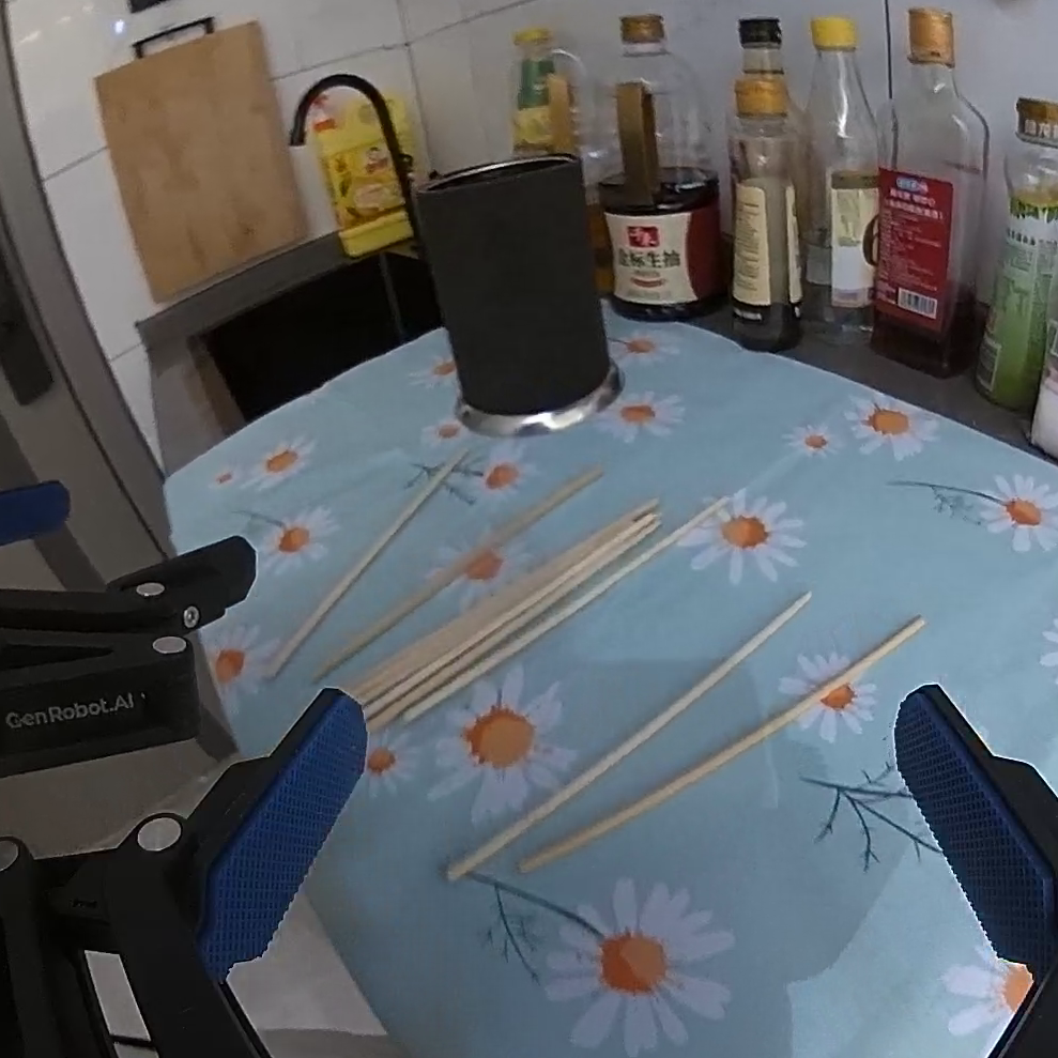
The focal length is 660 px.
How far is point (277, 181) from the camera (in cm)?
77.5
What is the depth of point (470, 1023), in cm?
16.1
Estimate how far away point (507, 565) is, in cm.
32.9
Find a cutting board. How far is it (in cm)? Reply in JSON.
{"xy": [193, 124], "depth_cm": 64.8}
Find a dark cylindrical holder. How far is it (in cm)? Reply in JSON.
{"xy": [502, 230], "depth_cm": 34.7}
